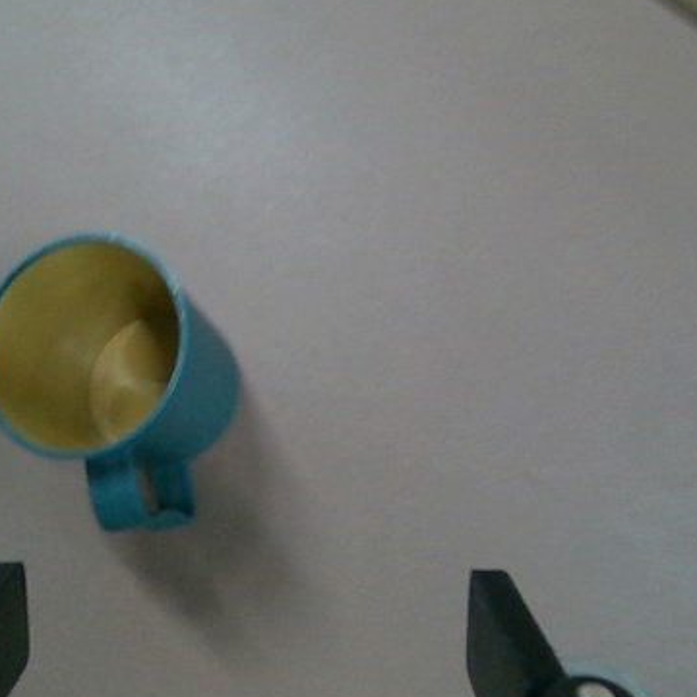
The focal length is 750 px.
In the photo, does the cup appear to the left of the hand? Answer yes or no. yes
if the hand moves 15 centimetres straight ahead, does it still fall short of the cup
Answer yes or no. yes
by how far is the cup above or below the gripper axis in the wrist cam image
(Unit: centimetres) up 2.3 centimetres
